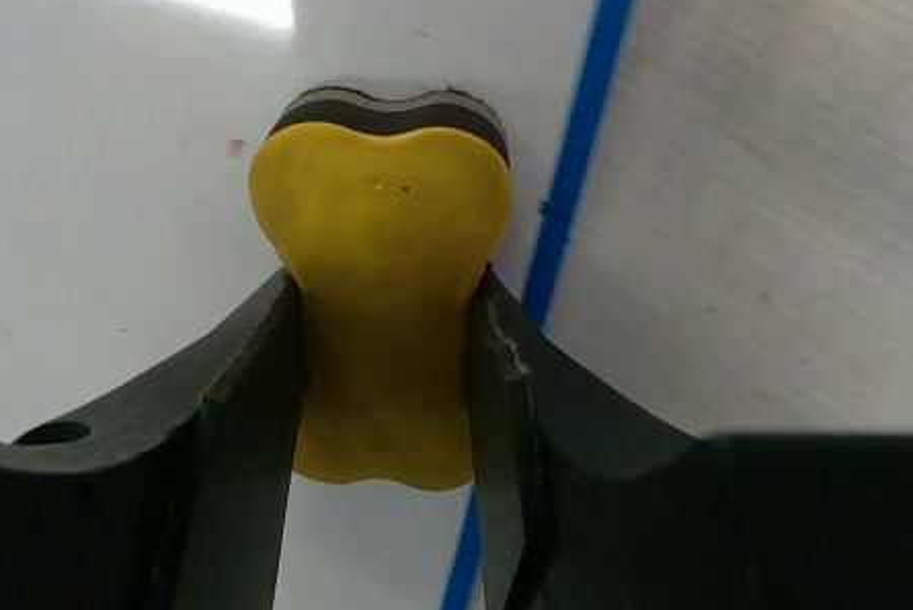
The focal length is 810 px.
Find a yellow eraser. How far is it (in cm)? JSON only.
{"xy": [376, 251], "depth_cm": 13.1}
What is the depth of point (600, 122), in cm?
16.2
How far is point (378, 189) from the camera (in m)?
0.129
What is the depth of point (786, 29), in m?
0.145
